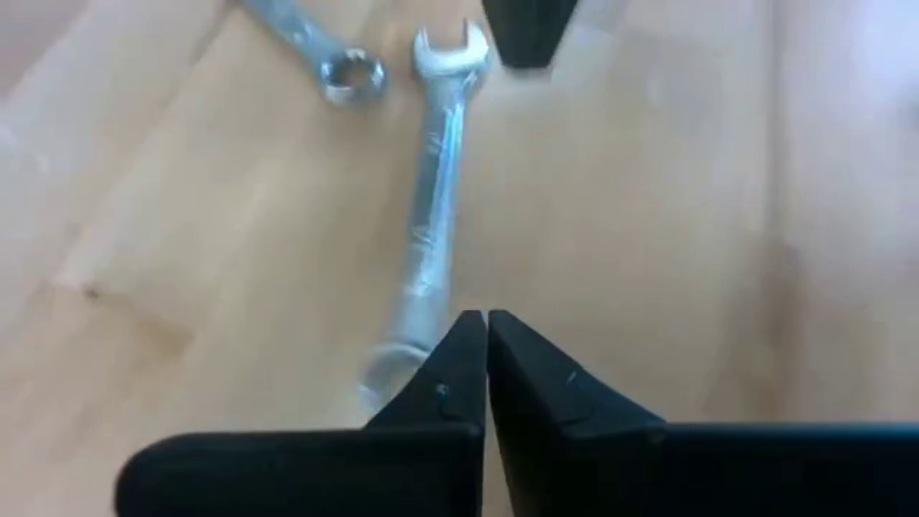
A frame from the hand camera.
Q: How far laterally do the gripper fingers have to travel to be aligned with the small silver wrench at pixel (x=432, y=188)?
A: Left 1.8 centimetres.
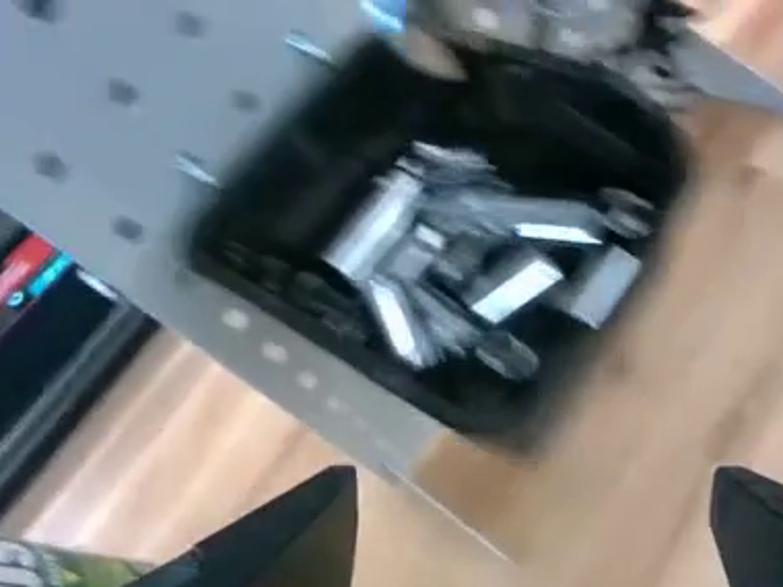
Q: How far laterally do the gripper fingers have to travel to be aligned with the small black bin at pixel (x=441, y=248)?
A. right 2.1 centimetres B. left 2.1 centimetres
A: B
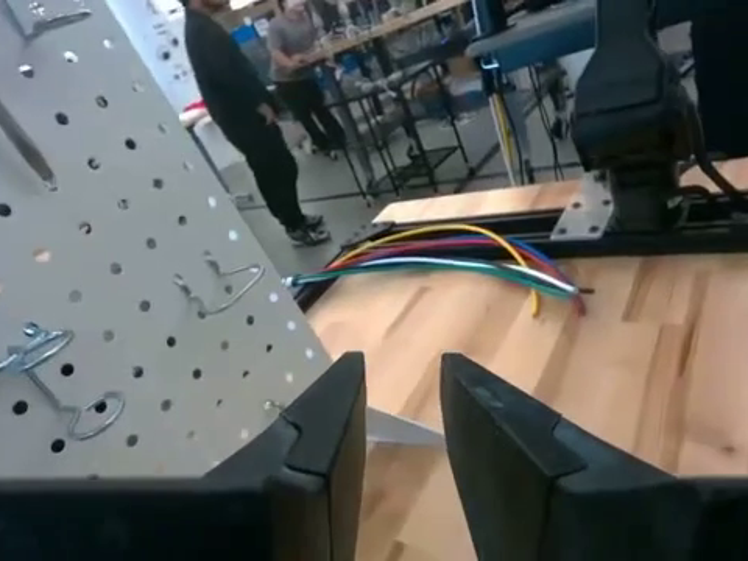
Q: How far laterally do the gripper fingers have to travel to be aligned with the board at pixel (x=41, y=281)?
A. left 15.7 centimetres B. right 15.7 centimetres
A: A
